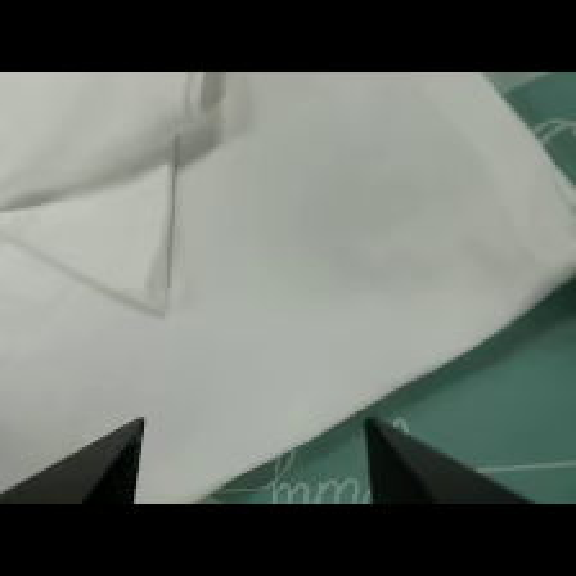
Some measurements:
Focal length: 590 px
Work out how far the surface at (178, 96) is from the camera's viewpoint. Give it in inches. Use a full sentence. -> The camera sees the surface at (178, 96) at a depth of 11.3 inches.
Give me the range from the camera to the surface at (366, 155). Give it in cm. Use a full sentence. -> The z-distance from the camera to the surface at (366, 155) is 23.5 centimetres.
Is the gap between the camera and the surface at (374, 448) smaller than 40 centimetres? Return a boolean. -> True
